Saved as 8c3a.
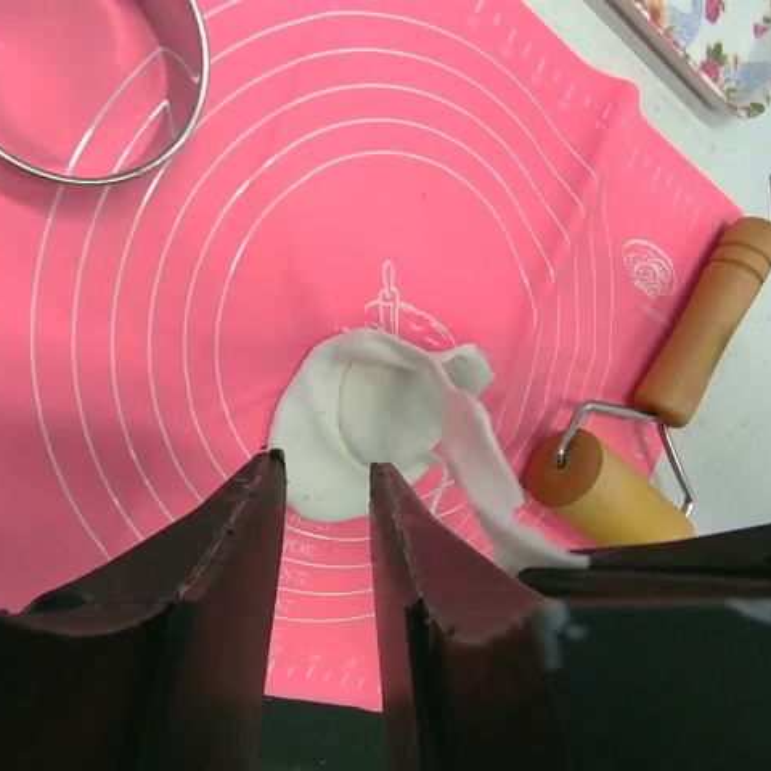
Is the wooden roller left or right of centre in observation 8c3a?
Right
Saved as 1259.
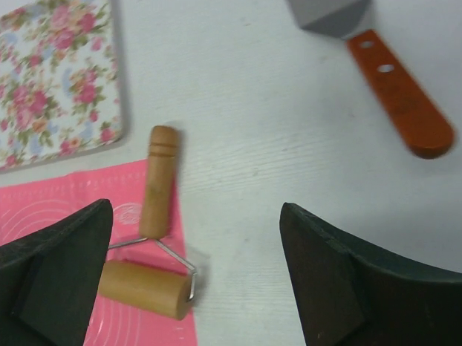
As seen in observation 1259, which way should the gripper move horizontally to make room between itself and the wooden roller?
Right
